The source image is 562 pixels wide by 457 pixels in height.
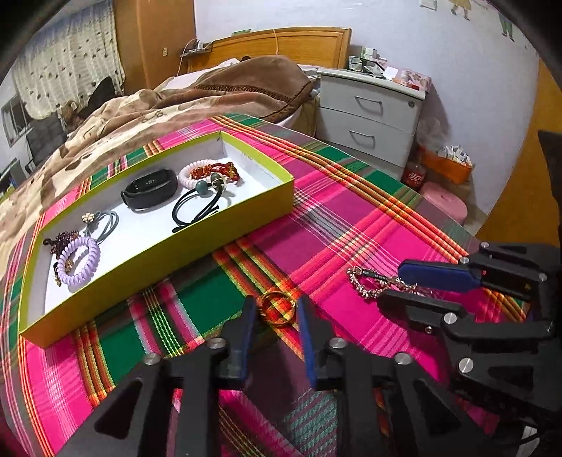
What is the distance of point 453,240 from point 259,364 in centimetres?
20.0

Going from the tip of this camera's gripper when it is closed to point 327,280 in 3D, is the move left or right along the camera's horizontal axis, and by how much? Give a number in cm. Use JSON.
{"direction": "right", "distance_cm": 3.3}

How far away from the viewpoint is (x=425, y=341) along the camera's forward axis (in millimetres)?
106

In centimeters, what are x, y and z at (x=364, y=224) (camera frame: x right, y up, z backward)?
(7.3, 1.8, -17.3)

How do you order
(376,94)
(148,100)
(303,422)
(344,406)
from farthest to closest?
1. (148,100)
2. (376,94)
3. (303,422)
4. (344,406)

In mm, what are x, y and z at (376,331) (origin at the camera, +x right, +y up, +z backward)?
(59, -52, -115)

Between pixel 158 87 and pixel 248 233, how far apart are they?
6.486 feet

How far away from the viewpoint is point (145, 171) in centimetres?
20.7

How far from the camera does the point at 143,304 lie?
12.8 cm

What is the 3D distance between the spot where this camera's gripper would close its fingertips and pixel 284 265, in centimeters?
2.8

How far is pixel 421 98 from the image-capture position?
46.3 centimetres

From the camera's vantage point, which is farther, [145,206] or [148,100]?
[148,100]

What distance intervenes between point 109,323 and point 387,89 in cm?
87.2

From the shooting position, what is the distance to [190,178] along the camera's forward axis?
21.3 cm

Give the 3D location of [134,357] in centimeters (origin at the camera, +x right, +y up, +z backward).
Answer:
(-9.3, -7.2, -10.2)

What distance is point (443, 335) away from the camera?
0.241 feet

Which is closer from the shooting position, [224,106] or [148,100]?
[224,106]

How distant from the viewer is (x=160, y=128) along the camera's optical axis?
0.537 metres

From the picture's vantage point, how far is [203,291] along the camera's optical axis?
136mm

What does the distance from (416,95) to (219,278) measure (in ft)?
2.560

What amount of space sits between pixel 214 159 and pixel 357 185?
17.3cm

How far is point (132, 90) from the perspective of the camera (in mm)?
1370

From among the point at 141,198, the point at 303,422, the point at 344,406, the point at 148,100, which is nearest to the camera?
the point at 344,406

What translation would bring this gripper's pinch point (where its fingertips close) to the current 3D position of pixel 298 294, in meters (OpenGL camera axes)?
(0.013, 0.004, -0.004)

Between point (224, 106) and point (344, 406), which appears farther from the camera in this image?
point (224, 106)

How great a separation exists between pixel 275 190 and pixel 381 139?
73.7 centimetres

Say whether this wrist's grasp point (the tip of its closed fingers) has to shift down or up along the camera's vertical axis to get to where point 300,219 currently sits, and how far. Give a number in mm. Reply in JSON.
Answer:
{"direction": "up", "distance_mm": 57}
